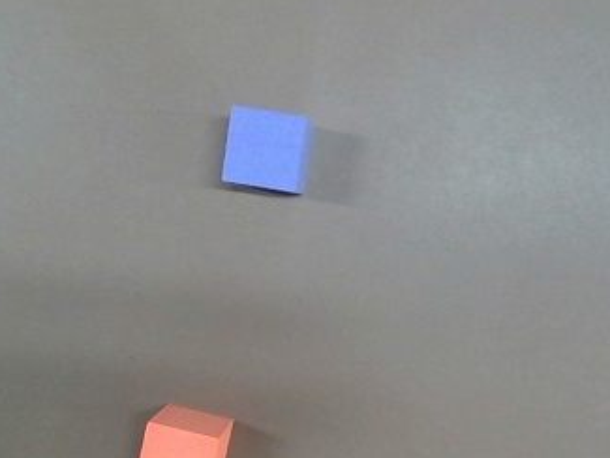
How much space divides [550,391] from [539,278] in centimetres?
10.0

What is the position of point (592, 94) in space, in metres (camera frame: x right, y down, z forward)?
(0.241, -0.112, 0.602)

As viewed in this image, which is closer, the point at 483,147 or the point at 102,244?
the point at 483,147

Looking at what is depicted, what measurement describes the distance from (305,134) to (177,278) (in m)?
0.179

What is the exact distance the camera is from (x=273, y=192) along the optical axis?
2.088 feet

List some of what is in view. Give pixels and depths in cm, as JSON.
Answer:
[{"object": "orange block", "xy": [184, 457], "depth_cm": 59.6}]

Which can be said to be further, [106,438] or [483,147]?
[106,438]

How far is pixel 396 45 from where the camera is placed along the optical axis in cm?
62.0

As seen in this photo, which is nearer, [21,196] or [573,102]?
[573,102]

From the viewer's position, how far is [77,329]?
0.663 metres

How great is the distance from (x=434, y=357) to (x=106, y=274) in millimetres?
300

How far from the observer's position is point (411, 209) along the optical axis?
623 mm

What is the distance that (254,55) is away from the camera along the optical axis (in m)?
0.634

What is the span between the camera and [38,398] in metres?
0.670

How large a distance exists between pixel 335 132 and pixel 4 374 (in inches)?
14.61

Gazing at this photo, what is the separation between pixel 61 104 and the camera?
0.656 meters

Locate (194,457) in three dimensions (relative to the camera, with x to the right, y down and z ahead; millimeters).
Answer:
(-91, 189, 595)

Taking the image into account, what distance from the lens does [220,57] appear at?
638 mm
